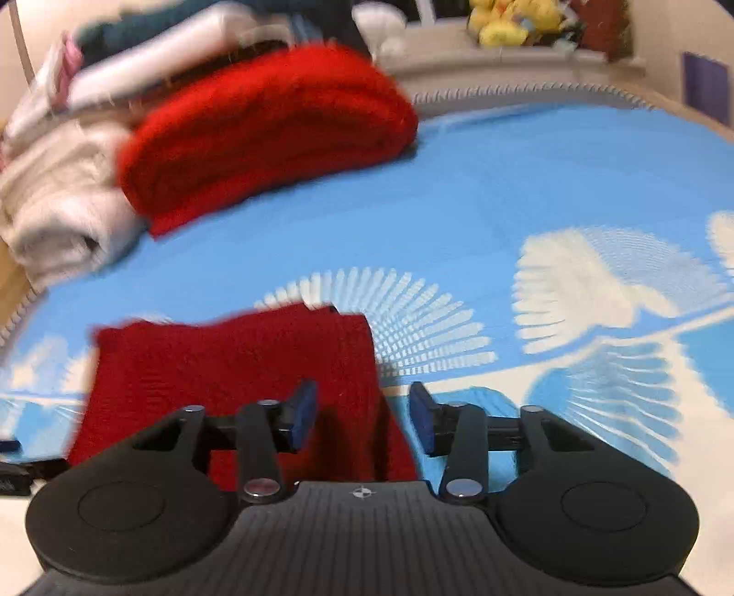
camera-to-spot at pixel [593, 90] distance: 76 cm
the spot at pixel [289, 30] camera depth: 51 cm
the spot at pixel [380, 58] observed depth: 87 cm
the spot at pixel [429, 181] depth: 49 cm
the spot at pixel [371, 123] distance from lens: 52 cm
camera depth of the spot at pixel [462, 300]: 30 cm
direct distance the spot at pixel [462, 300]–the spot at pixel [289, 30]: 63 cm
